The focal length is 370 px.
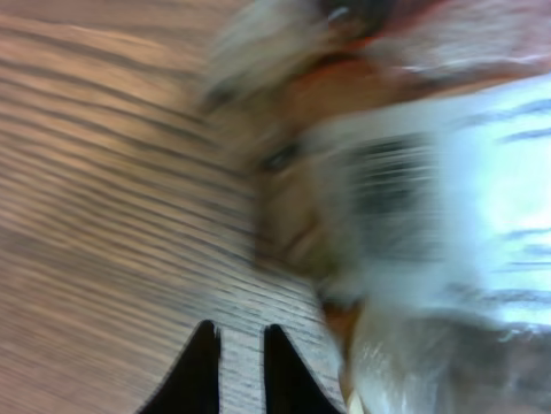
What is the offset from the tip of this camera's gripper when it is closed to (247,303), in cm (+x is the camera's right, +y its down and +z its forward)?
(-0.3, -0.3, 2.7)

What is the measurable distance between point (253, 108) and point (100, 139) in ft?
0.168

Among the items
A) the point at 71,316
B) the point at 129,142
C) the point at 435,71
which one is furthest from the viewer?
the point at 71,316

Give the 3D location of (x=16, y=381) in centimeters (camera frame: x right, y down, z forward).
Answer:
(-10.8, 7.3, 14.8)

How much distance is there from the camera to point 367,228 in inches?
3.81

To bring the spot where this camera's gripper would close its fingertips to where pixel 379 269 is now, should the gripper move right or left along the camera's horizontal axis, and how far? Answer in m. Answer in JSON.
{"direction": "right", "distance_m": 0.033}

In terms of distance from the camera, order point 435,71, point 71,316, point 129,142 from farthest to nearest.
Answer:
point 71,316 > point 129,142 > point 435,71

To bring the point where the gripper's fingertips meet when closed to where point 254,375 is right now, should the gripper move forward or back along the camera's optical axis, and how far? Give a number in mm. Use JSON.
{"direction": "forward", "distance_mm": 33}

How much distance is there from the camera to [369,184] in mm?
94

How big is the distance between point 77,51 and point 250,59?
5.5cm

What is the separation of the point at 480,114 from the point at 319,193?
40mm

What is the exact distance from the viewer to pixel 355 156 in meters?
0.093

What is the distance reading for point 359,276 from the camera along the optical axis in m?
0.101

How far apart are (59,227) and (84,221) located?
11 millimetres

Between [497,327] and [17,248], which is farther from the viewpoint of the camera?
[17,248]

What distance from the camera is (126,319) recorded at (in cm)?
13.1

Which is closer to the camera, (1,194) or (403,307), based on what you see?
(403,307)

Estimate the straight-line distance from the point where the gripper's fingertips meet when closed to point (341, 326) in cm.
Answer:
2.8

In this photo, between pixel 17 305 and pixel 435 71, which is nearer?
pixel 435 71

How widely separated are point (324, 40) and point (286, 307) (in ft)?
0.260

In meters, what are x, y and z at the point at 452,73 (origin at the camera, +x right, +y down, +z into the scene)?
(0.040, -0.030, 0.087)

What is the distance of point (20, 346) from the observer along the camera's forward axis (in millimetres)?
143

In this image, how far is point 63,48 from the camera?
0.111 m

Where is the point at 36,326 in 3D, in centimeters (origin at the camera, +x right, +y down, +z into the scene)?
(-9.3, 4.6, 13.9)

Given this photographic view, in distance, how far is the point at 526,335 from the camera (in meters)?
0.097

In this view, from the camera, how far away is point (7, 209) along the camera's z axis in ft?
0.420

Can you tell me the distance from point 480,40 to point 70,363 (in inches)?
6.69
